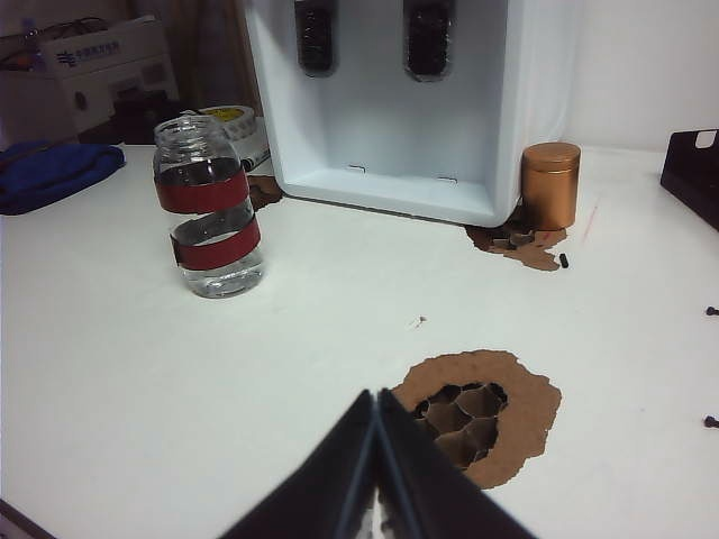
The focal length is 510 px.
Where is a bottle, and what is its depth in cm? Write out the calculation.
Pixel: (200, 182)
Endpoints: (183, 117), (232, 295)
Span in the image = √((232 - 183)² + (295 - 117)²) = 185 px
Real span ≈ 13.5 cm
Distance from the camera = focal length · real span / span in the image = 510 · 13.5 / 185 = 37.2 cm
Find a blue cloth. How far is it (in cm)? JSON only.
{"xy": [46, 176], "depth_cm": 62.2}
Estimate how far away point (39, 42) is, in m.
1.727
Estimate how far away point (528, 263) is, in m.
0.416
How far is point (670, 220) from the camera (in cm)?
45.4
